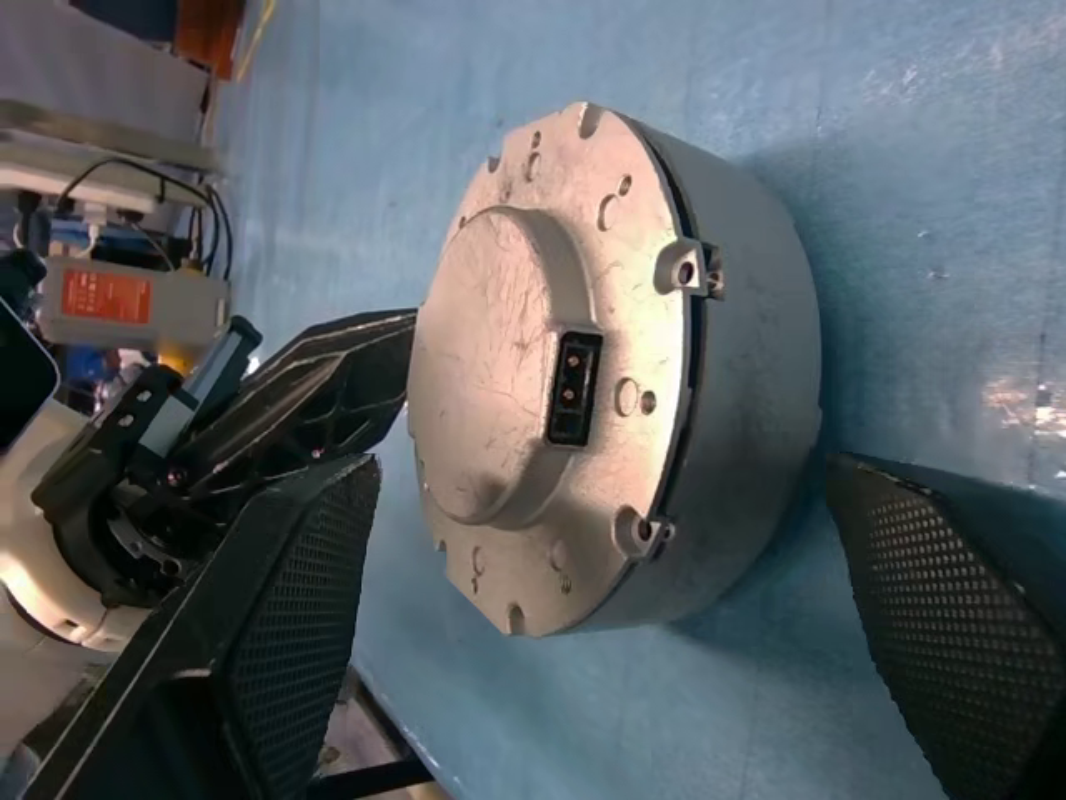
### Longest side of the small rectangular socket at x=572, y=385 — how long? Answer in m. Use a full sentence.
End to end, the small rectangular socket at x=572, y=385 spans about 0.016 m.

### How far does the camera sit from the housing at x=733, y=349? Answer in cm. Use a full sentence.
The range from the camera to the housing at x=733, y=349 is 9.1 cm.

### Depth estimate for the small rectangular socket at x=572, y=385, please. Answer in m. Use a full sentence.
The range from the camera to the small rectangular socket at x=572, y=385 is 0.097 m.

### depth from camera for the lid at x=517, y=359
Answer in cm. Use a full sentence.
From the viewpoint of this photo, the lid at x=517, y=359 is 10.5 cm away.

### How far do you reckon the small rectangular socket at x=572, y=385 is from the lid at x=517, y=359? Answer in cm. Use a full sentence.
Going straight from the small rectangular socket at x=572, y=385 to the lid at x=517, y=359 covers 1.2 cm.

